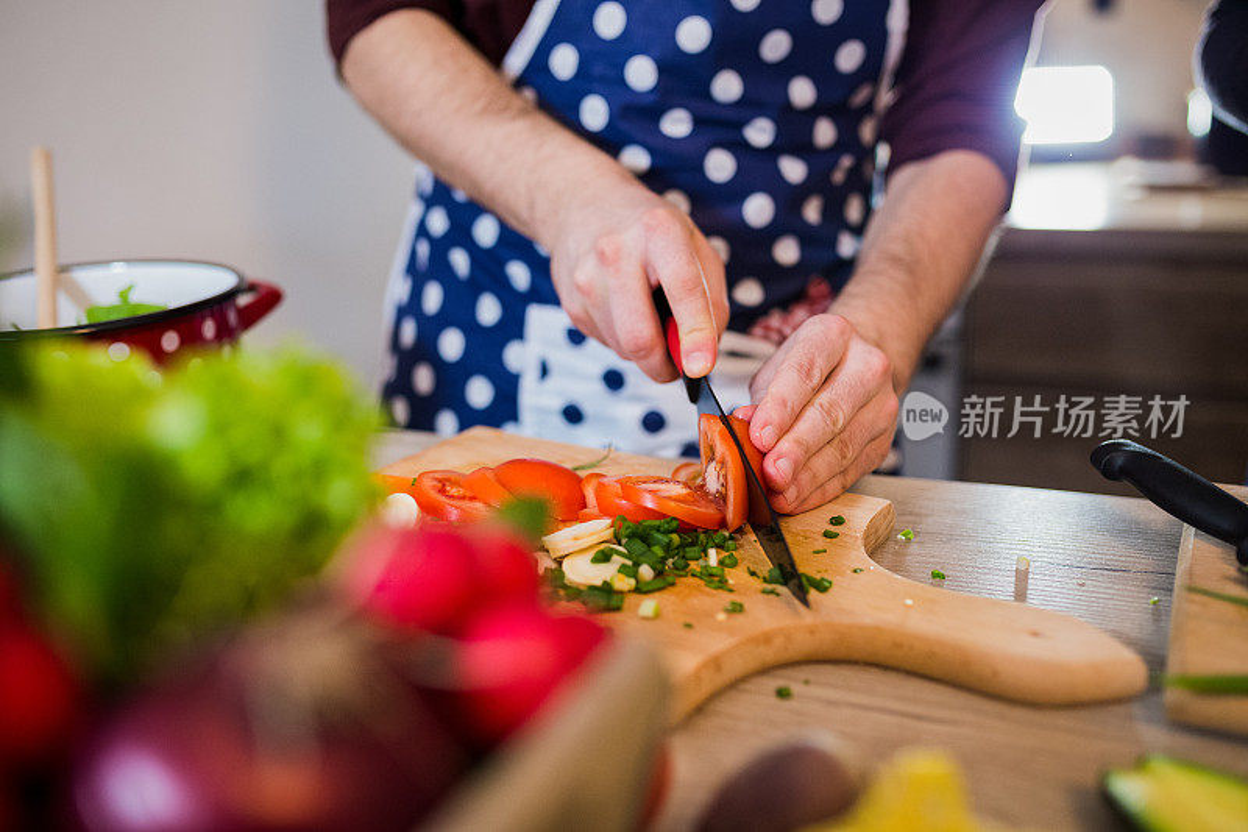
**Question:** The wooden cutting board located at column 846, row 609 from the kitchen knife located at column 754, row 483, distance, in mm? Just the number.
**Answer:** 102

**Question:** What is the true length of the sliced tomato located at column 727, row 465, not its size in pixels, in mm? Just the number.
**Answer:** 59

